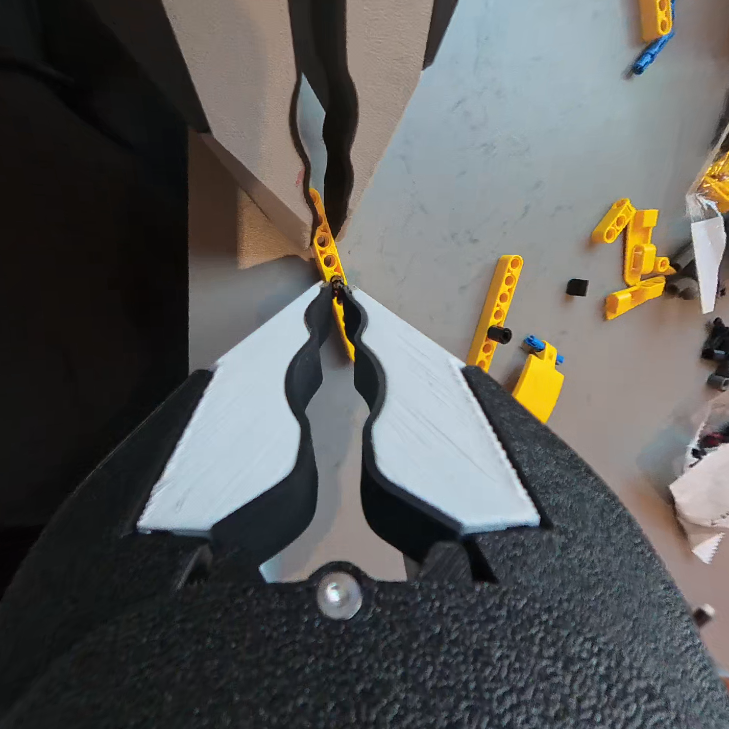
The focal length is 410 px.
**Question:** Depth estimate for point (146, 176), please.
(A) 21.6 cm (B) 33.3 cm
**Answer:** (A) 21.6 cm

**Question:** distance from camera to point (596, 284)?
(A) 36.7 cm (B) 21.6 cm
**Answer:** (B) 21.6 cm

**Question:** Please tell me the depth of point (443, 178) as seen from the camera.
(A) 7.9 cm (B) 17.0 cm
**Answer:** (B) 17.0 cm

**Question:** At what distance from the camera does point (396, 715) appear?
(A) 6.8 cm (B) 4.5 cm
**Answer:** (B) 4.5 cm

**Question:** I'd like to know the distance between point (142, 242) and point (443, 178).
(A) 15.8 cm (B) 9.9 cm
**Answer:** (A) 15.8 cm

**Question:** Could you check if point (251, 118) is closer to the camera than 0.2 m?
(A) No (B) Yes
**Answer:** (B) Yes

